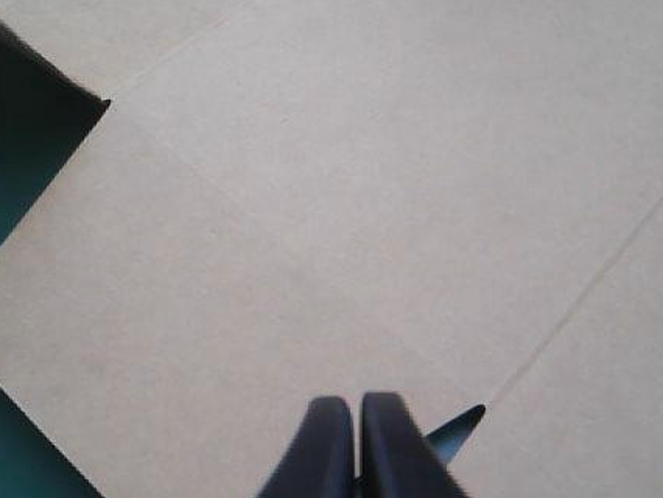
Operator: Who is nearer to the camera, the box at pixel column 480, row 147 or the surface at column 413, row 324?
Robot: The surface at column 413, row 324.
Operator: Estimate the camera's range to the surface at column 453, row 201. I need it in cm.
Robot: 32 centimeters.
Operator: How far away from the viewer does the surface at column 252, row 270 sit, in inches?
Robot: 12 inches.
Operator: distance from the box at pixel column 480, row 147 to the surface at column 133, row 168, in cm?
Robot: 15 centimeters.
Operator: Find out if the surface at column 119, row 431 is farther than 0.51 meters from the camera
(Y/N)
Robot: N.
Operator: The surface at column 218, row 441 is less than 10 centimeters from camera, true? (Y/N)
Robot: N.
